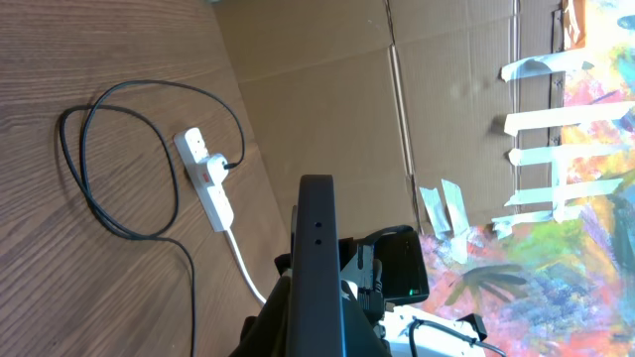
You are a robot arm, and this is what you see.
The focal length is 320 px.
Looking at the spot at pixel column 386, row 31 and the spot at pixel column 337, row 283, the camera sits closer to the spot at pixel column 337, row 283.
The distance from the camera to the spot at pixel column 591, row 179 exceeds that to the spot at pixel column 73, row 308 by 24.9 in.
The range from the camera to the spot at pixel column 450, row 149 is 37.4 in.
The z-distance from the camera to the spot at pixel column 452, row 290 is 46.3 in.
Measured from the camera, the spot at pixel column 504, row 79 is 33.9 in away.
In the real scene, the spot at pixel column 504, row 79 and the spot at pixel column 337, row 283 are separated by 38.3 in, point to point.
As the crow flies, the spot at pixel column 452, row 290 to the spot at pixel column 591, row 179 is 22.3 in.
